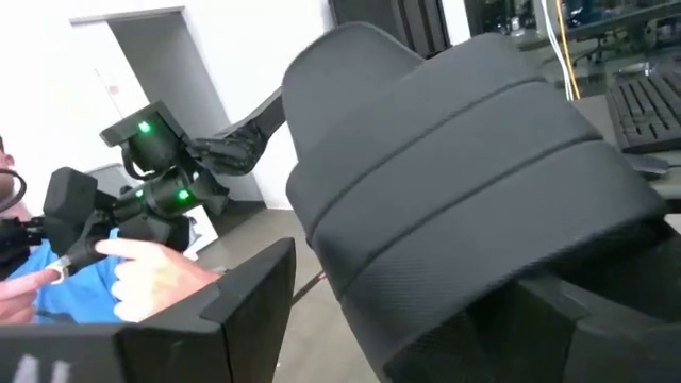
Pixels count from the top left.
Operator: distance from camera to pixel (505, 362), in centimeters?
Robot: 7.9 cm
Operator: Based on this photo, what's the distance between pixel (25, 140) and pixel (411, 306), in centimeters?
Robot: 227.2 cm
Operator: When you look at this photo, can you tell me which of the two, pixel (84, 96) or pixel (562, 285), is positioned farther away from the camera that took it?
Robot: Pixel (84, 96)
